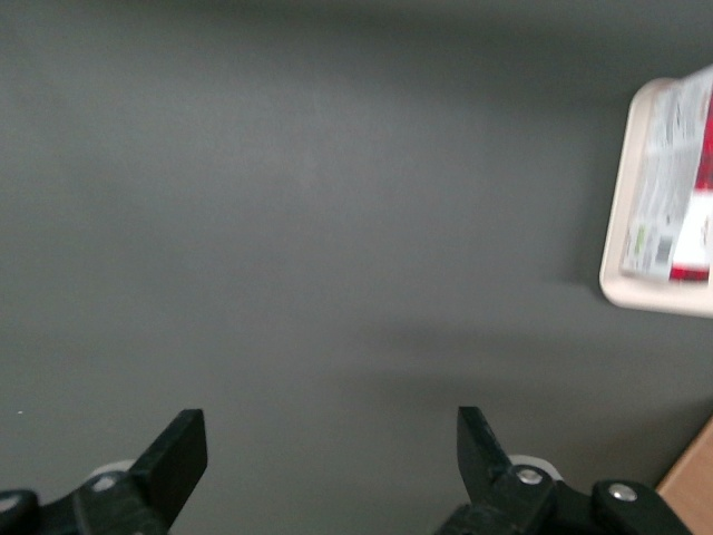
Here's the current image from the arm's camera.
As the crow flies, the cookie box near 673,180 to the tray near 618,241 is 9.0 cm.
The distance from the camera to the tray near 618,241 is 53.3 cm.
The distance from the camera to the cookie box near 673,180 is 47.4 cm.
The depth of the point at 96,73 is 53.8 cm.
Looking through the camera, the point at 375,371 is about 57.0 cm away.
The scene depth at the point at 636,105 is 51.2 cm.
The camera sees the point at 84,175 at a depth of 55.5 cm.
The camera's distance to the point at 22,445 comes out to 61.0 cm.
